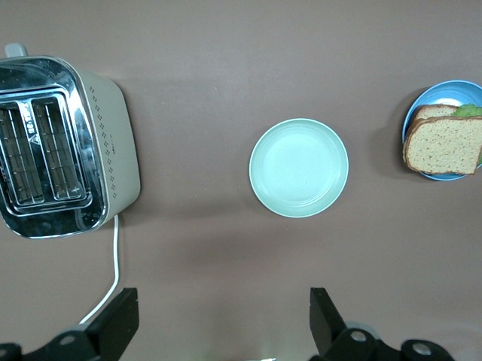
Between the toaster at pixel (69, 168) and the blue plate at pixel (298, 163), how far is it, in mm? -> 406 mm
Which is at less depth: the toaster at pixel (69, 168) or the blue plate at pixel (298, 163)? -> the toaster
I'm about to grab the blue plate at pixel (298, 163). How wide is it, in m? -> 0.200 m
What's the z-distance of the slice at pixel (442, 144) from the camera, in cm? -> 55.2 cm
